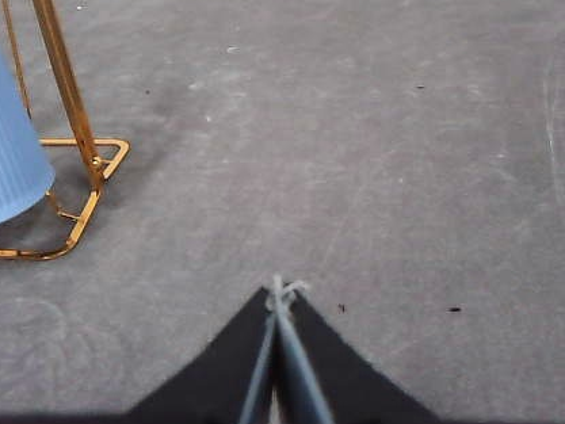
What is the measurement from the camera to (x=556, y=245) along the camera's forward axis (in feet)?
1.05

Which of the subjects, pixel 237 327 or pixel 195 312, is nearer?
pixel 237 327

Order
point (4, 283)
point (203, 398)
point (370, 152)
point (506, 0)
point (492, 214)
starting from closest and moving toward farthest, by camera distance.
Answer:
1. point (203, 398)
2. point (4, 283)
3. point (492, 214)
4. point (370, 152)
5. point (506, 0)

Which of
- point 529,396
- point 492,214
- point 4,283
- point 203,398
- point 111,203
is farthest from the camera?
point 111,203

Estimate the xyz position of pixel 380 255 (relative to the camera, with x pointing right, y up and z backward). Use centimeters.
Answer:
(5.1, -2.3, -32.2)

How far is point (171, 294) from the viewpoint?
1.009ft

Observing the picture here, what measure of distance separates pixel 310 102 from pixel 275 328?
1.240 ft

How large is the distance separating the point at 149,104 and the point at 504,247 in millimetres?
295

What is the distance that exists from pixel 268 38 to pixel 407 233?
325 millimetres

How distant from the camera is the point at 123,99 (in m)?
0.50

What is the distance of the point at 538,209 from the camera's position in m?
0.34

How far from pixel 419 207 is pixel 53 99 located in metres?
0.32

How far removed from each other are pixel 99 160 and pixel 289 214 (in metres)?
0.12

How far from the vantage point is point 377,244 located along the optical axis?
0.33 meters

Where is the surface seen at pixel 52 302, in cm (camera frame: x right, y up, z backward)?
(-11.5, -4.5, -30.8)

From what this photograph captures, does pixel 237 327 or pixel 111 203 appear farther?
pixel 111 203

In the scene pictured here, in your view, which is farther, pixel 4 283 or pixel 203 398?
pixel 4 283

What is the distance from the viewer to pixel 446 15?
2.005 ft

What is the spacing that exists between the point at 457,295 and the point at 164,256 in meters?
0.15

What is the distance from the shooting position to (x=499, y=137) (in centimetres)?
41.1

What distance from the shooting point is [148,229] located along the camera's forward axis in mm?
352

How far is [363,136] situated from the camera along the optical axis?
0.42 m

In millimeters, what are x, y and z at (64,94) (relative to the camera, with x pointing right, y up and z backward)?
(-122, 66, -339)
